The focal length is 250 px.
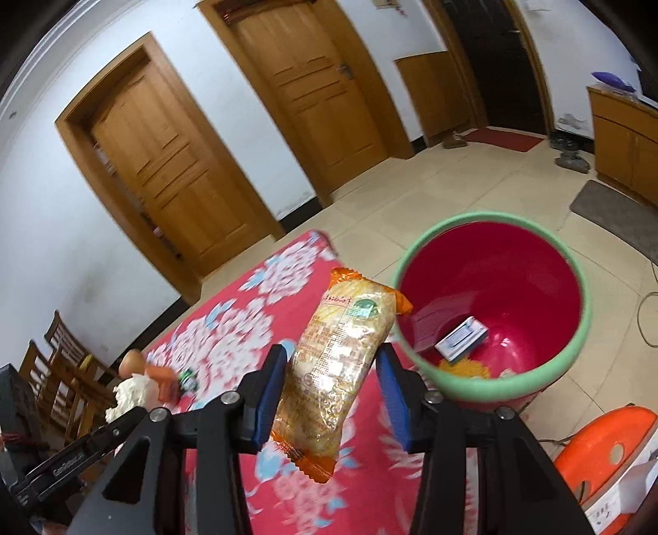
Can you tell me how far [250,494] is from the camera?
0.17 meters

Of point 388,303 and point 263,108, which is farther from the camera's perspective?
point 263,108

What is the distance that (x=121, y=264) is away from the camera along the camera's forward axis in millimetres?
1450

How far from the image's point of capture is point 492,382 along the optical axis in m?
0.15

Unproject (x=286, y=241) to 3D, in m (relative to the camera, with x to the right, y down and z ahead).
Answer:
(-0.313, -0.327, 1.809)

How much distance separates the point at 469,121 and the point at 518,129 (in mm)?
531

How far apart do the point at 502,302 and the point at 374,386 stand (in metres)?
0.30

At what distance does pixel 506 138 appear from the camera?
1.51 meters

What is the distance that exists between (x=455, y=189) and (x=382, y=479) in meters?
1.56

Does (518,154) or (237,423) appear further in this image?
(518,154)

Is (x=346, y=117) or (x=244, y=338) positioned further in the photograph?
(x=346, y=117)

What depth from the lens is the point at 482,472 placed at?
0.05 m

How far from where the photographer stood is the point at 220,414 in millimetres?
65

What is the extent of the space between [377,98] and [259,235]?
1.55m

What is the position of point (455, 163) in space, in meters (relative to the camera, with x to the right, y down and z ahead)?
(0.925, -0.902, 1.544)

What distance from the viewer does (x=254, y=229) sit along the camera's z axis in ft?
6.54

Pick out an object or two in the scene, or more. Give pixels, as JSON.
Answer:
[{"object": "orange plastic stool", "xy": [605, 449]}]

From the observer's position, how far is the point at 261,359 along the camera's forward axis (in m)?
0.29
